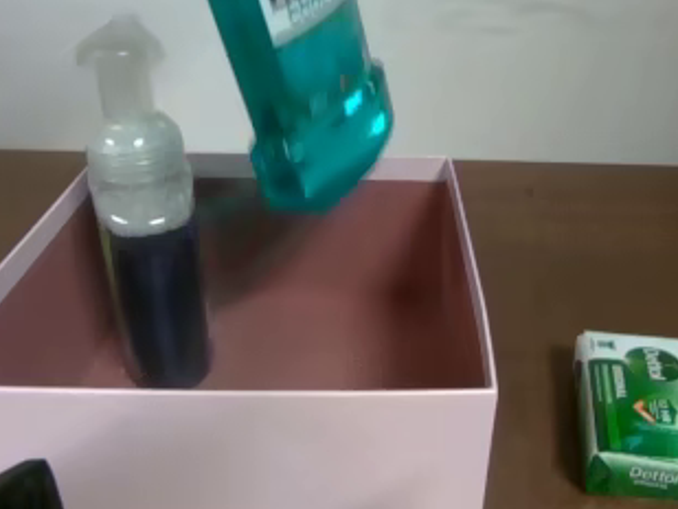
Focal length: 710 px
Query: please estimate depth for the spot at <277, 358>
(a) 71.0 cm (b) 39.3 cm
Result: (b) 39.3 cm
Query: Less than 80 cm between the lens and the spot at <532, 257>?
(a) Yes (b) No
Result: (a) Yes
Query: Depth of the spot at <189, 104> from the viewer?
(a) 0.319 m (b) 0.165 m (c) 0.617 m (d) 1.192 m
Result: (c) 0.617 m
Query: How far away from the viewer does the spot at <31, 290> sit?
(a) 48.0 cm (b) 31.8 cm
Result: (b) 31.8 cm
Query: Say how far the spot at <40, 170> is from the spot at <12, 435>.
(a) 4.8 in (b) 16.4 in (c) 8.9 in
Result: (b) 16.4 in
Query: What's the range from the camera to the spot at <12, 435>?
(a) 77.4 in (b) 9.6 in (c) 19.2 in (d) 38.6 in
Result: (b) 9.6 in
